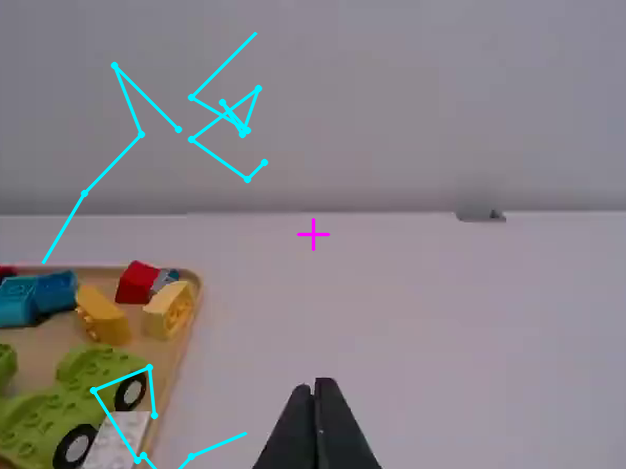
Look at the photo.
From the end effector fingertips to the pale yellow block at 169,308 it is 286 millimeters.
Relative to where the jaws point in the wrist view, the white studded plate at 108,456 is 157 millimeters down.
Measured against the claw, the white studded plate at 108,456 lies left.
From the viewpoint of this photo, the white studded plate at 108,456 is 259 millimeters away.
